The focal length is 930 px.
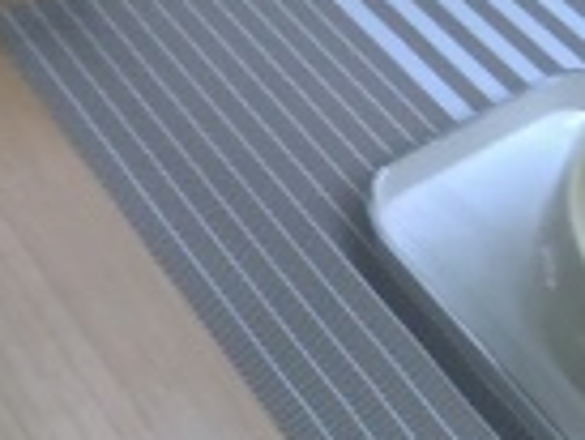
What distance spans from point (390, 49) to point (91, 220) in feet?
0.55

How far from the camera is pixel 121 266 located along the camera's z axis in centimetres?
33.9

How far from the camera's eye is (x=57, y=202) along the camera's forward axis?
347mm

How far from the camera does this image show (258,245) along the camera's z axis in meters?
0.36

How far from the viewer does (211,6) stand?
425 millimetres

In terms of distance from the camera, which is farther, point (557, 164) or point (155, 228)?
point (557, 164)

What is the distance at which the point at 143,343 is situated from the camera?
12.75 inches

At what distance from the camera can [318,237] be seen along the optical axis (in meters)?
0.37

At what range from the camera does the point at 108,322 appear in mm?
325

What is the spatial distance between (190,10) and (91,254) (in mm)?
138

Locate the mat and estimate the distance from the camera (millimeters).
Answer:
(318, 96), 410 millimeters

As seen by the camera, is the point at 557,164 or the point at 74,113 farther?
the point at 557,164

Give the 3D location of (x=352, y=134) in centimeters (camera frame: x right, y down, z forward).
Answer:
(2.2, -3.5, 40.2)

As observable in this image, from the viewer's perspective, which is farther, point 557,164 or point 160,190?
point 557,164

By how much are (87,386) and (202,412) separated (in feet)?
0.13

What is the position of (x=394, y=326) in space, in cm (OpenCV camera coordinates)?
(3.4, 3.9, 35.4)

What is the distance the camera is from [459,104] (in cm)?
42.7

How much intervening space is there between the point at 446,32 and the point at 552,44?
0.164 feet
